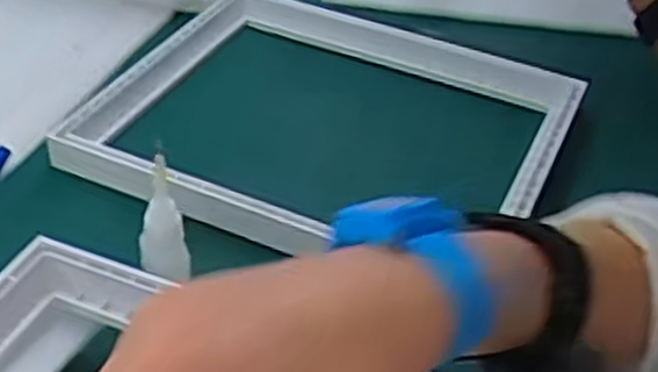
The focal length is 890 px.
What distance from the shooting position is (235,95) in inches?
28.02

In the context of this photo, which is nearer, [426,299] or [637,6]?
[426,299]

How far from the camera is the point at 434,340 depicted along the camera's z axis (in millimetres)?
285

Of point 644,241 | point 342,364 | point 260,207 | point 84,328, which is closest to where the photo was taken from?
point 342,364

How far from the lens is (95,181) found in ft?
2.03

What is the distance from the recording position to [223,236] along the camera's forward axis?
0.59 metres

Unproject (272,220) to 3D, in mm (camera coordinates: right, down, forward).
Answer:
(-36, 22, 564)

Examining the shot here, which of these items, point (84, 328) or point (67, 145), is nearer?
point (84, 328)

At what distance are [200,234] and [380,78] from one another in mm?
223

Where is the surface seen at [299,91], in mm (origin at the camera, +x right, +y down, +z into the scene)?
(-24, -77, 723)

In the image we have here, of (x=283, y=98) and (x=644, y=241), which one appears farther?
(x=283, y=98)

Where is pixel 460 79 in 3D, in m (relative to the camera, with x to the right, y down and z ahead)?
(0.107, -0.086, 0.724)

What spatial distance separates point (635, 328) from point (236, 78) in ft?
1.40

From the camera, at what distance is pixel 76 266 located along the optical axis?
0.47 metres

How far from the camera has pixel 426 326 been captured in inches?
11.16

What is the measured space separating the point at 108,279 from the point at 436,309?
0.23 m

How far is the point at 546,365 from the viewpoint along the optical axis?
0.33 metres

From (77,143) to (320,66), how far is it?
9.16 inches

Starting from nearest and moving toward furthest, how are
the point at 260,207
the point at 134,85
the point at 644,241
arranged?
the point at 644,241
the point at 260,207
the point at 134,85

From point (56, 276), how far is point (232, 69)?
31.9 cm

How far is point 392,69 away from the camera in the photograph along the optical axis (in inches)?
29.22

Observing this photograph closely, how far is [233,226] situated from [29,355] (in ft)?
0.56

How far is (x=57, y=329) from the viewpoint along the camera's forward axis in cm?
46.5
